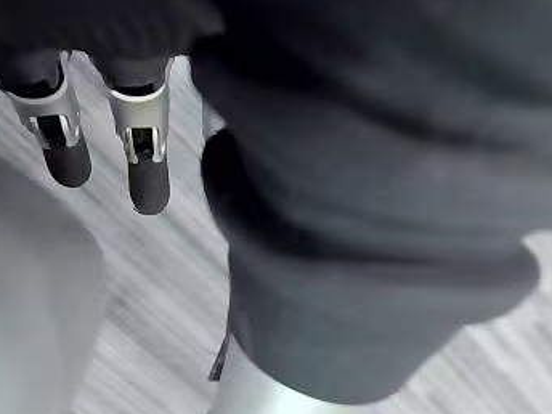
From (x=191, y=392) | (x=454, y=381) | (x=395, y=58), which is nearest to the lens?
(x=395, y=58)

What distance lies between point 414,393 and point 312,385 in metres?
0.728

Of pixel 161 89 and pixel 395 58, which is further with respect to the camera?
pixel 161 89

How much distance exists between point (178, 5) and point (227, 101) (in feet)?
0.048

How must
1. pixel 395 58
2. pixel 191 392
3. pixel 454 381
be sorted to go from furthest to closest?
pixel 454 381 → pixel 191 392 → pixel 395 58

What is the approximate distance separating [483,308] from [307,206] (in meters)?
0.050

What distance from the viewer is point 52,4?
0.247ft

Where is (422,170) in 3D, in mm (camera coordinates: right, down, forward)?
(20, -5, 72)

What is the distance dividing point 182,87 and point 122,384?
0.361 m

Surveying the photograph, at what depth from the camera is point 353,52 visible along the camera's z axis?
0.067m

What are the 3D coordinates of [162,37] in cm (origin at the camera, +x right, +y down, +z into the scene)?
(-1.8, -2.6, 7.8)

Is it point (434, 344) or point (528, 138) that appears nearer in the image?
point (528, 138)

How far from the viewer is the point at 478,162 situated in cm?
7.4

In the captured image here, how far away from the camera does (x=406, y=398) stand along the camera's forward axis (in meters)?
0.759

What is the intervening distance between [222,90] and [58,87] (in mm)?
81

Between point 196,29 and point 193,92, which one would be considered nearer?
point 196,29

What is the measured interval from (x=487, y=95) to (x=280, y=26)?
0.028 metres

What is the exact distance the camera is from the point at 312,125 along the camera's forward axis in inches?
2.72

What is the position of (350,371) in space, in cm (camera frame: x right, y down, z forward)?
(1.8, 3.9, 11.4)

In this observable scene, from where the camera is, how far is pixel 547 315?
90.1cm

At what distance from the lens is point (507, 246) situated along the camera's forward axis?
0.088 meters

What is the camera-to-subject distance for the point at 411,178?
7.1cm

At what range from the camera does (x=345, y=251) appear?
0.080 metres
